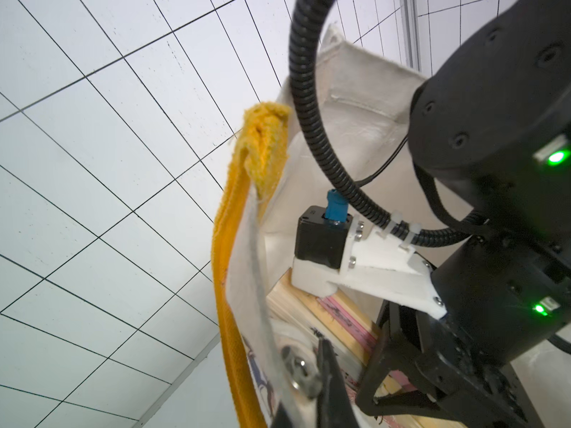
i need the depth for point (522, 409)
9.7 cm.
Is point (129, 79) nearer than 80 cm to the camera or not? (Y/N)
Y.
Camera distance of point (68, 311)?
40.1 cm.
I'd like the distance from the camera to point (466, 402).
10.1 cm.
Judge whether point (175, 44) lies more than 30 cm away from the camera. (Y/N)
Y.
